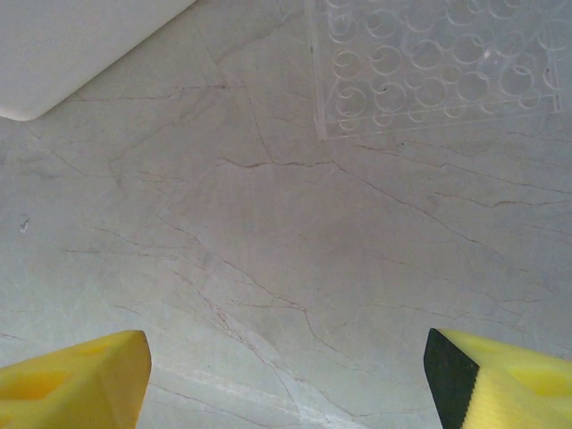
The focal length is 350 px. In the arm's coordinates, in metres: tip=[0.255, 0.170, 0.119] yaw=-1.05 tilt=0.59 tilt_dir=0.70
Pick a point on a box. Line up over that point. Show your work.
Box: pixel (72, 46)
Going straight down, the gripper lands at: (309, 299)
Offset right in the image ≈ -0.128 m
Offset up in the image ≈ 0.143 m
Image right, in the arm's axes = (cos(yaw), sin(yaw)) = (cos(-1.05), sin(-1.05)) = (0.498, -0.867)
Image up, in the arm's axes = (-sin(yaw), cos(yaw)) = (0.867, 0.498)
Move = offset right × image right + offset up × image up = -0.128 × (0.498, -0.867) + 0.143 × (0.867, 0.498) = (0.060, 0.182) m
Goal = tip + move = (0.255, 0.170) + (0.060, 0.182) = (0.315, 0.352) m
Length of the move = √(0.060² + 0.182²) = 0.192 m
Lined up before the move (within 0.02 m)? 0.192 ≥ 0.02, so no
